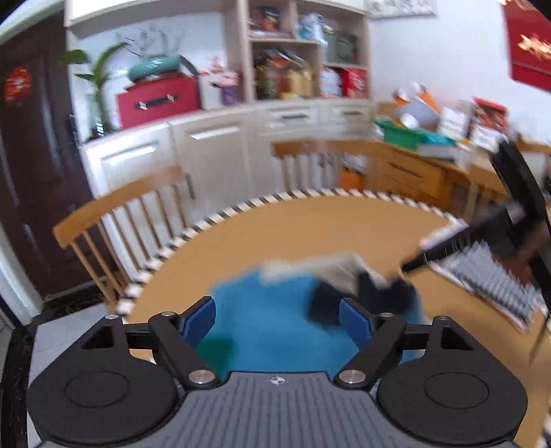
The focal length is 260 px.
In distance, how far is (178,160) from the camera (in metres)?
1.182

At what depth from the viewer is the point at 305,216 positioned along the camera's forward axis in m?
0.702

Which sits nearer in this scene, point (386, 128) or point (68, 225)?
point (68, 225)

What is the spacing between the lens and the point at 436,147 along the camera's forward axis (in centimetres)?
85.9

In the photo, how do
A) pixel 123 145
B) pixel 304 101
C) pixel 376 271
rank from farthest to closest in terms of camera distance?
pixel 304 101 → pixel 123 145 → pixel 376 271

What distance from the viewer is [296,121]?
1385 millimetres

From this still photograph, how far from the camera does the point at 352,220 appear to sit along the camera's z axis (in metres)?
0.669

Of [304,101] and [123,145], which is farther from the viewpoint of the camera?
[304,101]

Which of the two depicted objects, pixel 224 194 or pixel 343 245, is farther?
pixel 224 194

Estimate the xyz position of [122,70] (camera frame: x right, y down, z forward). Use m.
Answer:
(-0.869, -0.940, 1.014)

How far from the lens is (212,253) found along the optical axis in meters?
0.583

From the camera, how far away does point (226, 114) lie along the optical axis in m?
1.193

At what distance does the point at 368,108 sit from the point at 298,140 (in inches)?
38.50

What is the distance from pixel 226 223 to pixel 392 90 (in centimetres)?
137.8

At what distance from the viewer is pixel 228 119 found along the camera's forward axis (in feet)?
3.960

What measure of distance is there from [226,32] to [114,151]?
3.006ft

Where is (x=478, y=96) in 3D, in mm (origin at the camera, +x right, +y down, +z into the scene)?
(950, -677, 805)

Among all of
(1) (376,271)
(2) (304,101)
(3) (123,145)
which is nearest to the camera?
(1) (376,271)

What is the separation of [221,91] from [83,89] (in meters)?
0.842

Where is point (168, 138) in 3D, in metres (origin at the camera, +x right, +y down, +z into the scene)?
(-0.532, -0.487, 1.110)

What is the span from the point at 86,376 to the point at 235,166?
4.519 ft

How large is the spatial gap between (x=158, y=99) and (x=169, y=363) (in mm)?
1332

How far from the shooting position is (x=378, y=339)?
0.251 feet
